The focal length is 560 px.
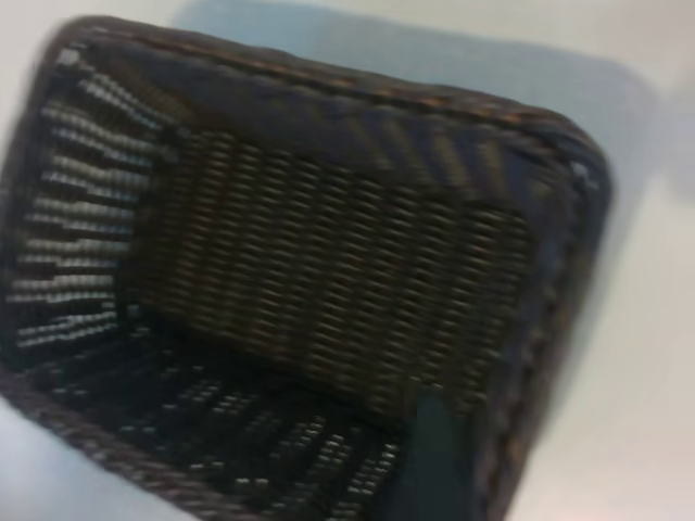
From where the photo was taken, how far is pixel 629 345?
0.282 m

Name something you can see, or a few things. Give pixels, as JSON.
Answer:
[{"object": "basket", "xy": [326, 292]}]

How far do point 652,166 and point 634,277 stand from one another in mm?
57

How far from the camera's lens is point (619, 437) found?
0.283 meters

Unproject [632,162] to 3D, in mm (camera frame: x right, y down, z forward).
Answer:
(144, -44, 288)

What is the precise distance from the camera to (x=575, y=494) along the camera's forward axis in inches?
11.32

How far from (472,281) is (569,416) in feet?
0.281

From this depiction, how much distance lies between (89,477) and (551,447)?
32.1 centimetres

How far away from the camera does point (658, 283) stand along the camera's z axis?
279 millimetres

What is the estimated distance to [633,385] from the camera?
0.280 meters

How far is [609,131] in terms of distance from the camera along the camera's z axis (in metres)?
0.290

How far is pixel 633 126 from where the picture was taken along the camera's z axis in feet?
0.943

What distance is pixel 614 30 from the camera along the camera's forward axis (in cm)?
29.6

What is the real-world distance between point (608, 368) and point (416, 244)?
0.116 m

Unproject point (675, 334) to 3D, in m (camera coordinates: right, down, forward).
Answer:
(0.158, 0.042, 0.273)
